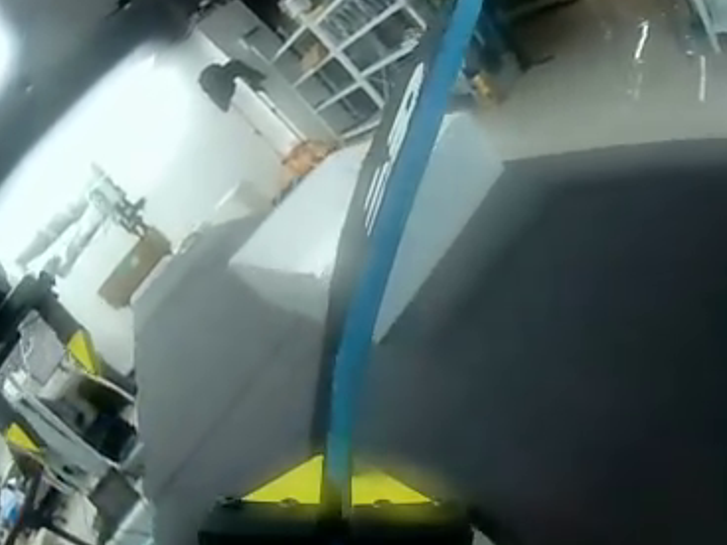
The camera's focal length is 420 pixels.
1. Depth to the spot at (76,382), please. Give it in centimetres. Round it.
Estimated at 349 centimetres.
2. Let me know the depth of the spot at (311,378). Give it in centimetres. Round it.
That's 47 centimetres.
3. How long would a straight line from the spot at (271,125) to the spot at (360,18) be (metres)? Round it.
Around 1.88 metres, point to point.
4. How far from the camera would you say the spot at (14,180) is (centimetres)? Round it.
Roughly 315 centimetres.
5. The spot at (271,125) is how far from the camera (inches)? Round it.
186 inches.
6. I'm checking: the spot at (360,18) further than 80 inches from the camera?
Yes.
